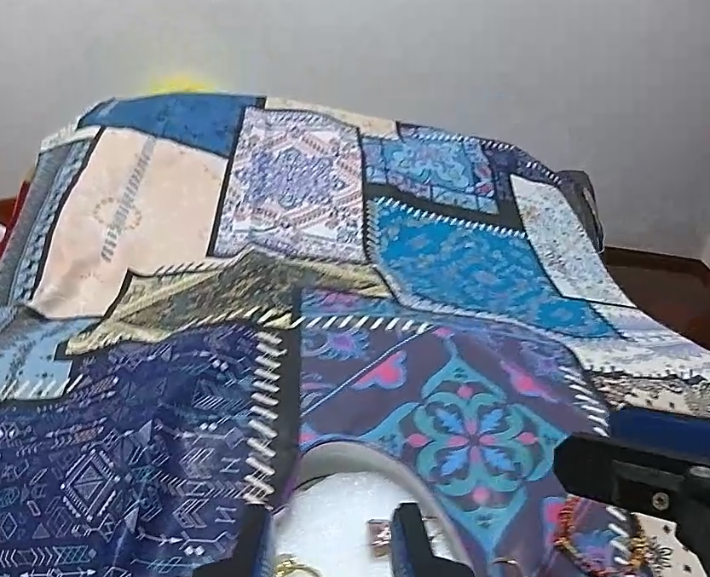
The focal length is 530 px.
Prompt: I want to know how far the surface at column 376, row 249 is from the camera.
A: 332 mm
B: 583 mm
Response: B

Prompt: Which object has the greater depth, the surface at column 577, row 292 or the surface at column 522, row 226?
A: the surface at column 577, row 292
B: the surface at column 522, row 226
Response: B

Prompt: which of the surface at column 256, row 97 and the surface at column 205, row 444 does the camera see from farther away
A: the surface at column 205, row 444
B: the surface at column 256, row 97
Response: B

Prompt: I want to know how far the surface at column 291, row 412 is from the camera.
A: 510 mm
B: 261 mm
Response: B

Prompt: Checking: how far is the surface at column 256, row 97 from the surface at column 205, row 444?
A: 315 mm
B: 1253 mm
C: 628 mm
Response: C

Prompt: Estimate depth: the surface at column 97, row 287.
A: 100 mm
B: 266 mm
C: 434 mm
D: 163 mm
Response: C

